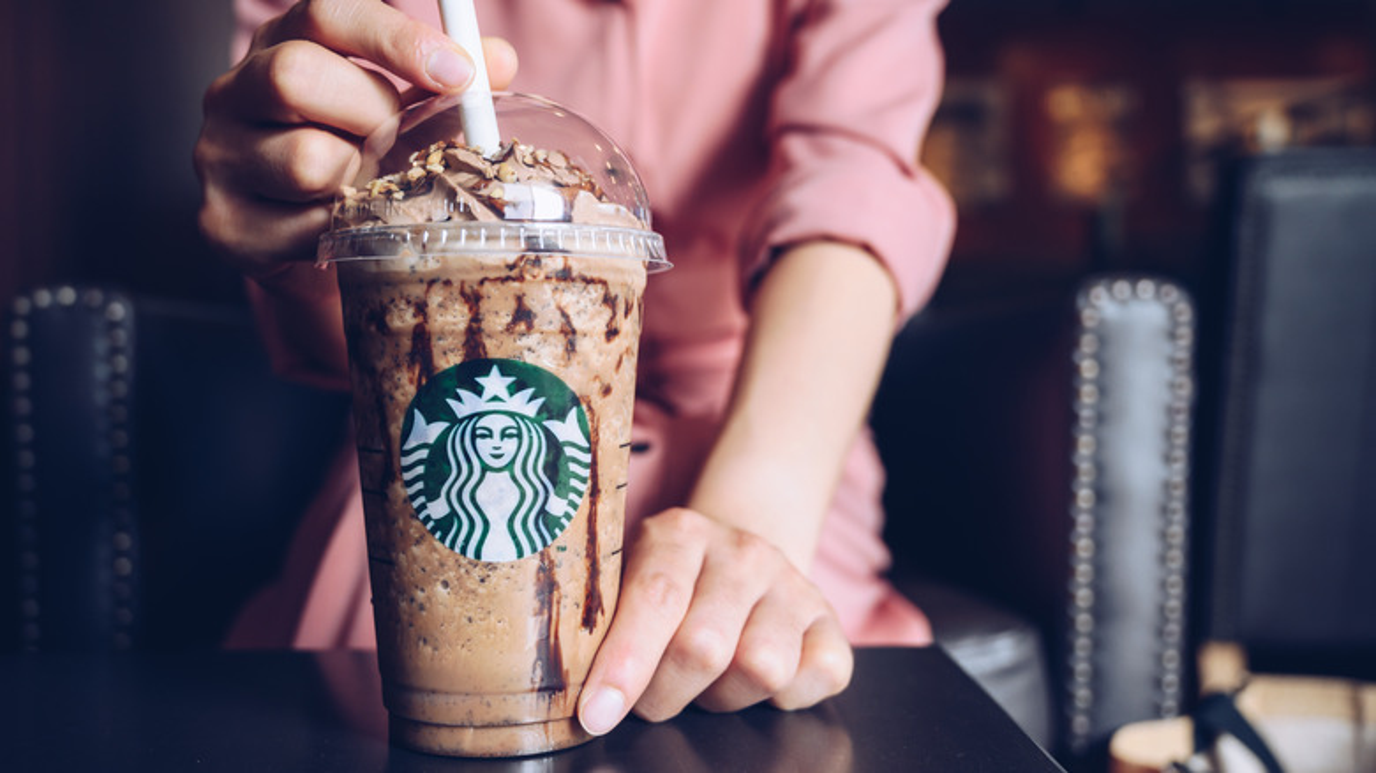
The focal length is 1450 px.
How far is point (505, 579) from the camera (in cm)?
42.3
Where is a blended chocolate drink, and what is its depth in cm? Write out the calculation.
Position in the image: (491, 431)
Endpoints: (491, 754), (507, 97)
Span in pixels = √((507 - 491)² + (754 - 97)²) = 657 px
Physical span ≈ 19.2 cm
Distance = focal length · physical span / span in pixels = 1450 · 19.2 / 657 = 42.4 cm
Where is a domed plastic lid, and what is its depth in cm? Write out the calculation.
Position in the image: (496, 189)
Endpoints: (341, 193), (644, 189)
Span in pixels = √((644 - 341)² + (193 - 189)²) = 303 px
Physical span ≈ 9.1 cm
Distance = focal length · physical span / span in pixels = 1450 · 9.1 / 303 = 43.5 cm
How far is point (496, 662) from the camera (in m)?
0.427
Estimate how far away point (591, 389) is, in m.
0.428
